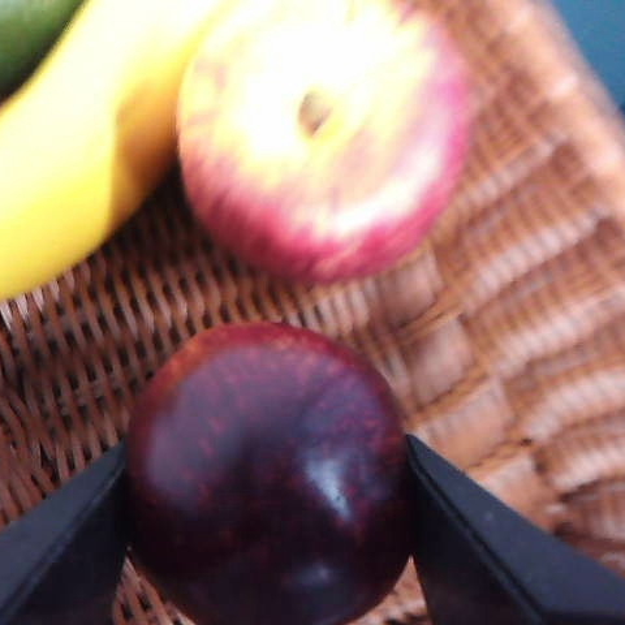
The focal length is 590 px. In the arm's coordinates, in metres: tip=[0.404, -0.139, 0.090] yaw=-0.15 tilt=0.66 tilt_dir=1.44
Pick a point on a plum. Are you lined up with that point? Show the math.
Plum: at (267, 475)
Going straight down, the gripper lands at: (275, 455)
Offset right in the image ≈ -0.001 m
Offset up in the image ≈ -0.005 m
Image right, in the arm's axes = (cos(yaw), sin(yaw)) = (cos(-0.15), sin(-0.15)) = (0.989, -0.149)
Image up, in the arm's axes = (-sin(yaw), cos(yaw)) = (0.149, 0.989)
Move = offset right · image right + offset up · image up = -0.001 · (0.989, -0.149) + (-0.005) · (0.149, 0.989) = (-0.002, -0.005) m
Goal = tip + move = (0.404, -0.139) + (-0.002, -0.005) = (0.402, -0.144) m
Length of the move = √((-0.002)² + (-0.005)²) = 0.005 m
Lined up (within 0.02 m)? 0.005 < 0.02, so yes
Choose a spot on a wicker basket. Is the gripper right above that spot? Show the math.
Wicker basket: at (521, 326)
Going straight down, the gripper lands at: (275, 455)
Offset right in the image ≈ 0.067 m
Offset up in the image ≈ 0.036 m
Image right, in the arm's axes = (cos(yaw), sin(yaw)) = (cos(-0.15), sin(-0.15)) = (0.989, -0.149)
Image up, in the arm's axes = (-sin(yaw), cos(yaw)) = (0.149, 0.989)
Move = offset right · image right + offset up · image up = 0.067 · (0.989, -0.149) + 0.036 · (0.149, 0.989) = (0.072, 0.026) m
Goal = tip + move = (0.404, -0.139) + (0.072, 0.026) = (0.476, -0.113) m
Length of the move = √(0.072² + 0.026²) = 0.077 m
Lined up (within 0.02 m)? 0.077 ≥ 0.02, so no
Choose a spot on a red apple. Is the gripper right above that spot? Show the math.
Red apple: at (319, 130)
Going straight down, the gripper lands at: (275, 455)
Offset right in the image ≈ 0.010 m
Offset up in the image ≈ 0.066 m
Image right, in the arm's axes = (cos(yaw), sin(yaw)) = (cos(-0.15), sin(-0.15)) = (0.989, -0.149)
Image up, in the arm's axes = (-sin(yaw), cos(yaw)) = (0.149, 0.989)
Move = offset right · image right + offset up · image up = 0.010 · (0.989, -0.149) + 0.066 · (0.149, 0.989) = (0.020, 0.064) m
Goal = tip + move = (0.404, -0.139) + (0.020, 0.064) = (0.424, -0.075) m
Length of the move = √(0.020² + 0.064²) = 0.067 m
Lined up (within 0.02 m)? 0.067 ≥ 0.02, so no
